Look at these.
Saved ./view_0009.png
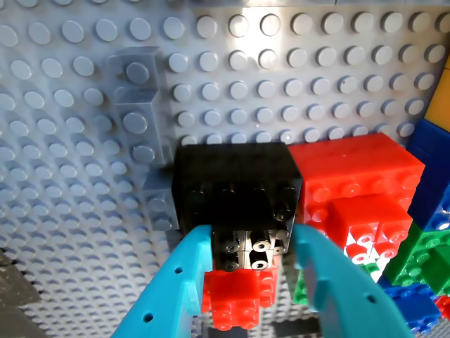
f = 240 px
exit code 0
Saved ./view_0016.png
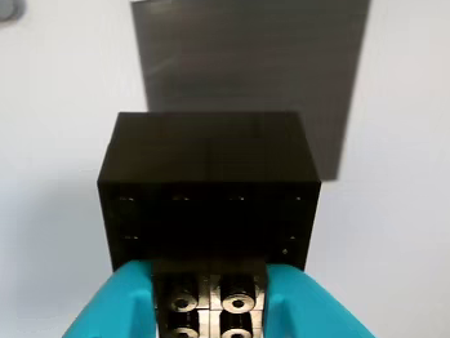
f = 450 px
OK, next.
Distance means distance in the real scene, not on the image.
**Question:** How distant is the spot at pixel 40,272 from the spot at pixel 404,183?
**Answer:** 0.116 metres

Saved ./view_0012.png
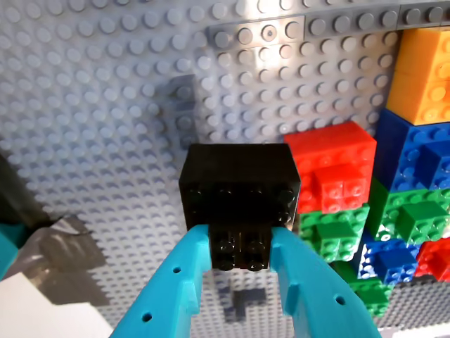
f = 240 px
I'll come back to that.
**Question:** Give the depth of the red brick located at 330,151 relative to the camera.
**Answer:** 0.091 metres

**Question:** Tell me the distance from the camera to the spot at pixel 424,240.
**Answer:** 0.108 metres

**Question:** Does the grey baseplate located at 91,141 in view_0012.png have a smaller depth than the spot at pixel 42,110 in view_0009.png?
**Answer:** no

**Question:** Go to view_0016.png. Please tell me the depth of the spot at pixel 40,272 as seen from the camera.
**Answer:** 0.141 metres

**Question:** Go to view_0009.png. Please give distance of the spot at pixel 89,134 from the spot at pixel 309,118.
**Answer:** 0.064 metres

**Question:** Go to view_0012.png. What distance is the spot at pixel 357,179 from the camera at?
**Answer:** 0.086 metres

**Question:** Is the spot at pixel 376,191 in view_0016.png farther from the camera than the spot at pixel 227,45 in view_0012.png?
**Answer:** yes

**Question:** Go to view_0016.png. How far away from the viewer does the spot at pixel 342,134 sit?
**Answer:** 0.126 metres

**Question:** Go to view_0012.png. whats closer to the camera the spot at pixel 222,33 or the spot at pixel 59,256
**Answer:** the spot at pixel 222,33

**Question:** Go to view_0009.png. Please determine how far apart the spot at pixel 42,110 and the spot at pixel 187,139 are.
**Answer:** 0.038 metres

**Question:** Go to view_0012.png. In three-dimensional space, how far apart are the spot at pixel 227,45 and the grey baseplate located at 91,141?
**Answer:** 0.070 metres

